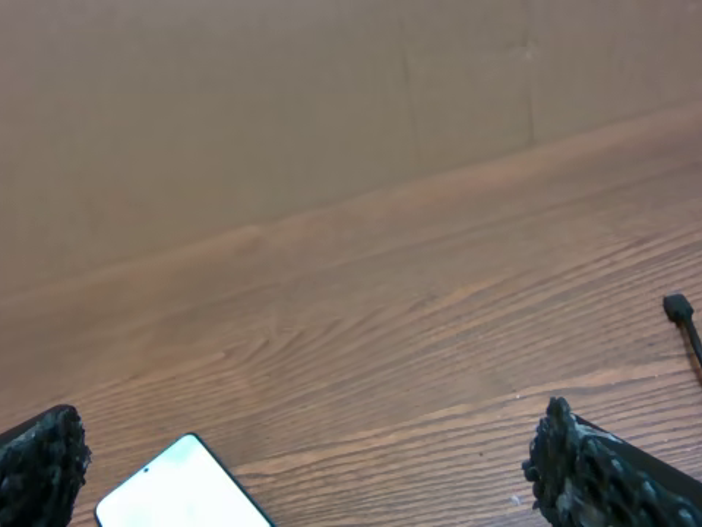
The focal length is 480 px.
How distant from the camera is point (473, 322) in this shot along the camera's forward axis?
364 millimetres

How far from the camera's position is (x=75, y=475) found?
0.089 metres

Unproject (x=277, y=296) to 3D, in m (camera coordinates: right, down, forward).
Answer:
(-0.072, 0.032, 0.457)

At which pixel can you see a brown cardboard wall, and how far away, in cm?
[214,101], 54.4 cm

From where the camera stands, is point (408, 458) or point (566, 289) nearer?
point (408, 458)

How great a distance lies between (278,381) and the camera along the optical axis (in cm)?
35.6

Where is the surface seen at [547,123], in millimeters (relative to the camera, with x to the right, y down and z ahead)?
(248, -177, 620)

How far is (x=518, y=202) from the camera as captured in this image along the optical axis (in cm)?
50.7

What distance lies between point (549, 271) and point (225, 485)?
292mm

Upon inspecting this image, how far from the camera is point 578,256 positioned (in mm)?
406

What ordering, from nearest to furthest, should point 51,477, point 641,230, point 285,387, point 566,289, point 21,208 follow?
point 51,477 < point 285,387 < point 566,289 < point 641,230 < point 21,208

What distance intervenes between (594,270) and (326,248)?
0.255 metres

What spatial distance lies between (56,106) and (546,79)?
0.581 metres

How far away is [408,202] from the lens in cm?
56.9

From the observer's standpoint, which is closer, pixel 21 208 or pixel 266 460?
pixel 266 460

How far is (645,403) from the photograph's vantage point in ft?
0.910

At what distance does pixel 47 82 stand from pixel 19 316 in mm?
278

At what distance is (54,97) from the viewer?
513 mm
